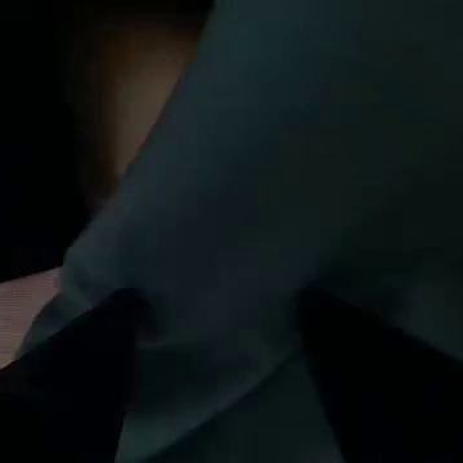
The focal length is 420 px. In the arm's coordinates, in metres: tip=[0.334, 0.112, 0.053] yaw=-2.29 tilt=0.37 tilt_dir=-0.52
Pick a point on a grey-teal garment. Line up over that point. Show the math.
Grey-teal garment: pixel (360, 167)
Spot straight below the gripper: (219, 301)
Error right in the image ≈ 0.036 m
Error up in the image ≈ 0.035 m
Image right, in the arm's axes = (cos(yaw), sin(yaw)) = (cos(-2.29), sin(-2.29)) = (-0.659, -0.752)
Image up, in the arm's axes = (-sin(yaw), cos(yaw)) = (0.752, -0.659)
Move = error right · image right + error up · image up = 0.036 · (-0.659, -0.752) + 0.035 · (0.752, -0.659) = (0.003, -0.050) m
New position = tip + move = (0.334, 0.112) + (0.003, -0.050) = (0.337, 0.062) m
Length of the move = √(0.003² + (-0.050)²) = 0.050 m
Lined up already (within 0.02 m)? 0.050 ≥ 0.02, so no
